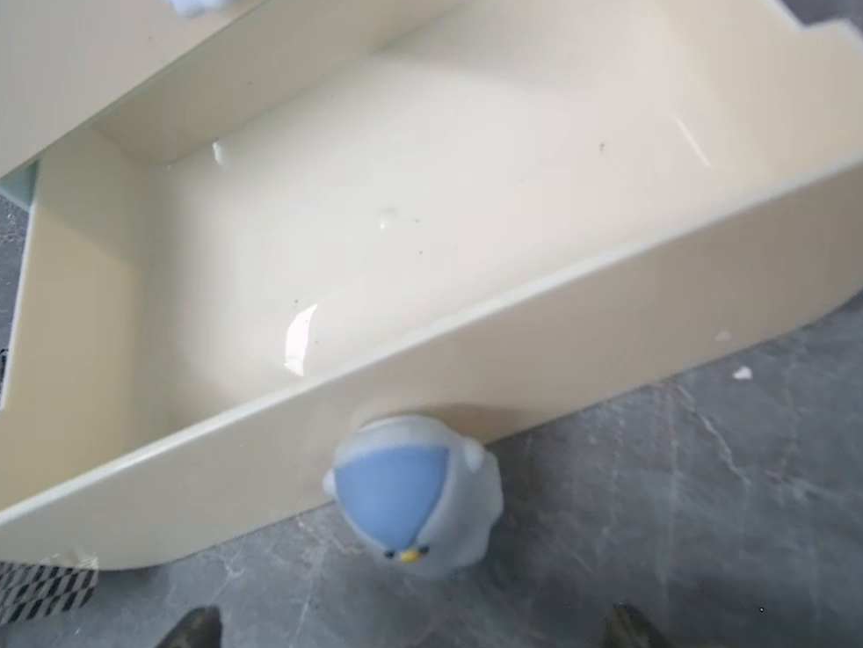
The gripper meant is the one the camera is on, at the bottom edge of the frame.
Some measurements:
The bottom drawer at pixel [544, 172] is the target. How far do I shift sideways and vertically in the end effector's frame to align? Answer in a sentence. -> Go 3.3 cm to the right and 4.5 cm up.
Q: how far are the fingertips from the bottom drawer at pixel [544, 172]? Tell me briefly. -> 10.2 cm in a straight line.
